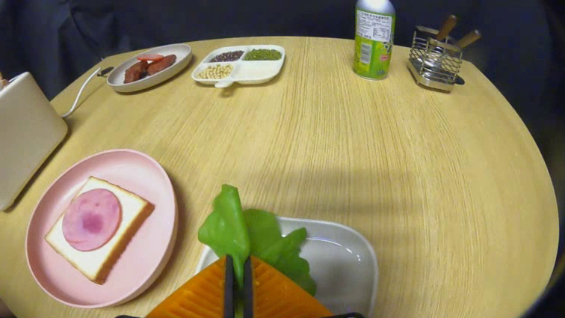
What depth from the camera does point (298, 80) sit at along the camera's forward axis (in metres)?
0.367

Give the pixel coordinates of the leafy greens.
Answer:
(252, 236)

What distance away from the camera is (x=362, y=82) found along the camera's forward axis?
0.352 m

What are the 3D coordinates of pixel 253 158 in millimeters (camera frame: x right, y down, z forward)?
(-31, -1, 265)

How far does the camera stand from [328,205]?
220 mm

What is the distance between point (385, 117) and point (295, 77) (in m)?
0.161

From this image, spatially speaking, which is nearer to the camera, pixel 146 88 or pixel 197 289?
pixel 197 289

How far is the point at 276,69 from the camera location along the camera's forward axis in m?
0.373

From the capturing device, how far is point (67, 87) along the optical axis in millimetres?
499

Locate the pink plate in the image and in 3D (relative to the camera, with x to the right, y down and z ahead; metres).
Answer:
(146,175), at (-0.144, 0.021, 0.234)

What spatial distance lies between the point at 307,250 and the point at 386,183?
112 millimetres

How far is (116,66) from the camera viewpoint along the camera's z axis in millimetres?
537

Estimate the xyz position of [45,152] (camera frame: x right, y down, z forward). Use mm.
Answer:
(-376, -13, 256)

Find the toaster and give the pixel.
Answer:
[6,146]

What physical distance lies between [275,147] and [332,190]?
3.40 inches

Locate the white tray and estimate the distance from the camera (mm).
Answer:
[344,262], 172 mm

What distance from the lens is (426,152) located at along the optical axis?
25.6 cm

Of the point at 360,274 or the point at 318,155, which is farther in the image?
the point at 318,155

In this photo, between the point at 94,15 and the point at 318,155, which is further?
the point at 94,15

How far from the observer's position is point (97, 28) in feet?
2.191

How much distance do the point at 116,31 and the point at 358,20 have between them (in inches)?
38.42
